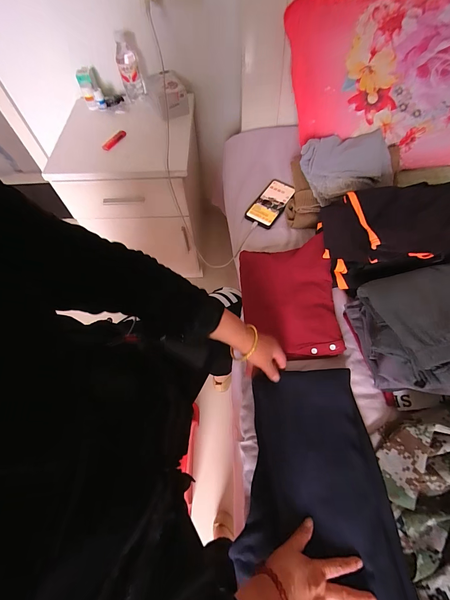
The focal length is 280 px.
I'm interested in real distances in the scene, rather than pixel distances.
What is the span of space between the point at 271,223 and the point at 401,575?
67.8 cm

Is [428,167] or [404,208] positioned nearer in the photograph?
[404,208]

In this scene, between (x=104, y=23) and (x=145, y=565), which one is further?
(x=104, y=23)

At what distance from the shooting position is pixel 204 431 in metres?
0.962

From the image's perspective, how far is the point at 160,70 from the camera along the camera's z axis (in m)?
0.850

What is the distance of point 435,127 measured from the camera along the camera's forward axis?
27.08 inches

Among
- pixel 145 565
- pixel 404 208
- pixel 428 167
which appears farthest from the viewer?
pixel 428 167

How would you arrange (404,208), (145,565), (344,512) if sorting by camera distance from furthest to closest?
(404,208), (344,512), (145,565)

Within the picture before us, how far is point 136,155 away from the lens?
952 mm

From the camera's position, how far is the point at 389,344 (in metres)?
0.481

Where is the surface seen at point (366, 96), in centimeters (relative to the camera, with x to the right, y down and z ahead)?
(33.6, -48.4, 67.8)

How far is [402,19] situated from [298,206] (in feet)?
1.465

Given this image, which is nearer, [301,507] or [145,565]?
[145,565]

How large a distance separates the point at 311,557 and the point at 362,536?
8.2cm

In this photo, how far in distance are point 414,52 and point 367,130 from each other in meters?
0.172

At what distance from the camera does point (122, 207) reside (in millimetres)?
858

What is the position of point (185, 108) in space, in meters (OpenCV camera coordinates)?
(-0.119, -0.573, 0.853)

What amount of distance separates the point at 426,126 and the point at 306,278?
0.484m

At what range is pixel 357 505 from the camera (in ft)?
1.401

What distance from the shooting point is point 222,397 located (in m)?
1.008

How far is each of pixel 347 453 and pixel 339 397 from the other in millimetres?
88

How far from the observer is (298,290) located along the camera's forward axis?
604 mm

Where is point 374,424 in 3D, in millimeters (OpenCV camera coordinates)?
(266, 221, 506)
